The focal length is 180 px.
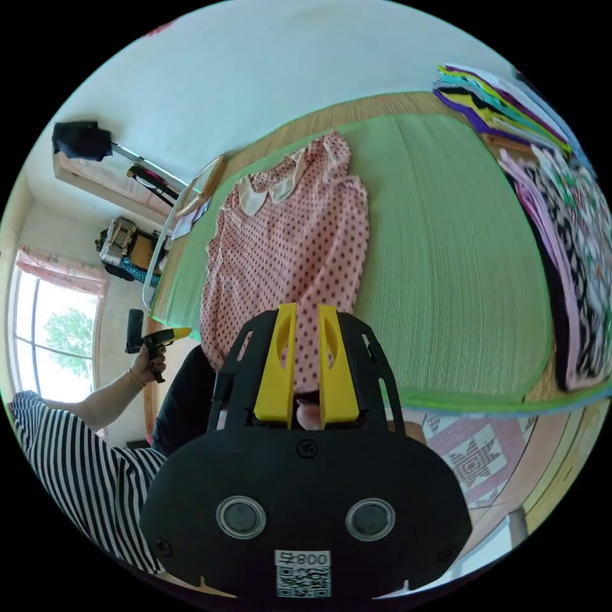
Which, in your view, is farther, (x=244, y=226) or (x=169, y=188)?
(x=169, y=188)

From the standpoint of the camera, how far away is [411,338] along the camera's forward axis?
324 mm

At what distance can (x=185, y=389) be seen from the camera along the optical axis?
0.547 m

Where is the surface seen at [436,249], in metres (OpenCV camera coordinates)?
(0.285, -0.139, 0.329)

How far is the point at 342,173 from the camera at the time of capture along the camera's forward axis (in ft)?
1.589

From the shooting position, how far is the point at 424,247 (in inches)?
13.54

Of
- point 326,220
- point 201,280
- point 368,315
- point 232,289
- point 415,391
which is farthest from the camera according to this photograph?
point 201,280

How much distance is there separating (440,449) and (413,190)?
1.417m

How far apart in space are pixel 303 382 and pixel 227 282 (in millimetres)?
494

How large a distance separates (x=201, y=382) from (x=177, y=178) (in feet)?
6.812

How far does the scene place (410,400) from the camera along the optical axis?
297 millimetres

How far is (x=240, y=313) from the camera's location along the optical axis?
1.888ft

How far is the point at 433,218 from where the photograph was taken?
341 millimetres

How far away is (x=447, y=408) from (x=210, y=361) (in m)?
0.727

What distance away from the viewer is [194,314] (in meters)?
0.774

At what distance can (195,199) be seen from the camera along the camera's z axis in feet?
3.402

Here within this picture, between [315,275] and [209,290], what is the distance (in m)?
0.508

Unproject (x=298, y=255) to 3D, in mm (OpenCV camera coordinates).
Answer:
(-30, -158, 496)

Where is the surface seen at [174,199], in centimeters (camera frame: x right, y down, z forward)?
(-150.2, -124.9, 142.5)

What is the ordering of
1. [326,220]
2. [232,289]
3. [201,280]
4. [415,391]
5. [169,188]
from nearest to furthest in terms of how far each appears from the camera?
[415,391] → [326,220] → [232,289] → [201,280] → [169,188]

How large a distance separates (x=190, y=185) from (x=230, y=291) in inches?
61.70

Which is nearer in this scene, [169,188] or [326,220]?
[326,220]
